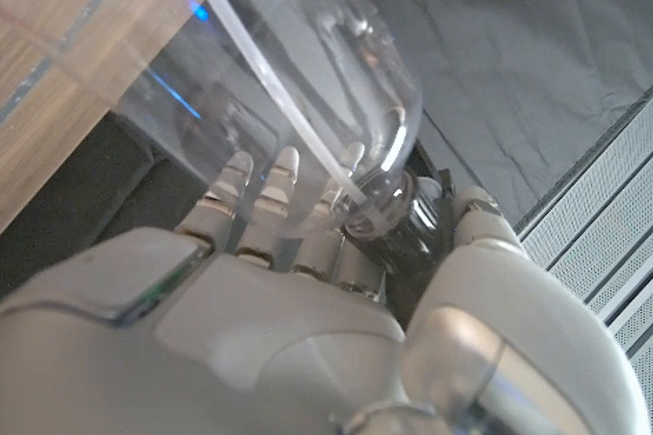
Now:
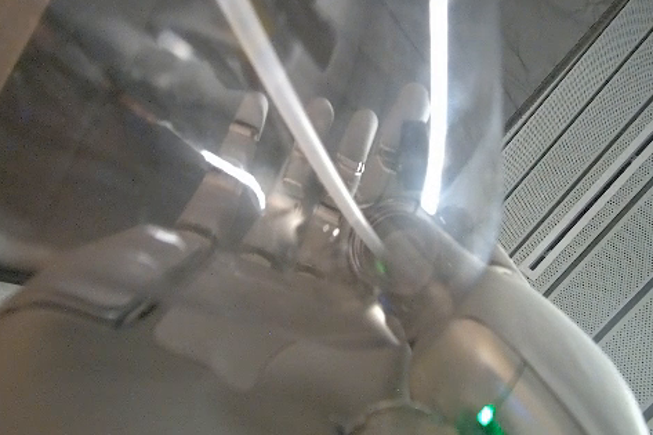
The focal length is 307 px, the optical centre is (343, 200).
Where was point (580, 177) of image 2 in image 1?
[609, 274]
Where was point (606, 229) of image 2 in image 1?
[644, 335]
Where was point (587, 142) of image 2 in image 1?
[613, 238]
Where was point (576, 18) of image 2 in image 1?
[593, 121]
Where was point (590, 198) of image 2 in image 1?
[621, 297]
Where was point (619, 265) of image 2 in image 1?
out of view
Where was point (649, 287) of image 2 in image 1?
out of view
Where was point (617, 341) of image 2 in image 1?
out of view
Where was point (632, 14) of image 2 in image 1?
[648, 119]
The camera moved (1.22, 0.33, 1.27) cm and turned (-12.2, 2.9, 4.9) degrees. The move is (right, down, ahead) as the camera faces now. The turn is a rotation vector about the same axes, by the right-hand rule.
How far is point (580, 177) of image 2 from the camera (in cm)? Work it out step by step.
In image 1: (609, 274)
Lens distortion: small
Without the rotation = (609, 274) rotated by (12.2, -2.9, -4.9) degrees = (580, 185)
Parallax in y = 185 − 177 = 8 px, too small to triangulate
Estimated depth ≈ 130.6 cm
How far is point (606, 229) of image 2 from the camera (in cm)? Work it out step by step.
In image 1: (644, 335)
Lens distortion: small, but non-square pixels can throw off triangulation
Estimated depth ≈ 123.2 cm
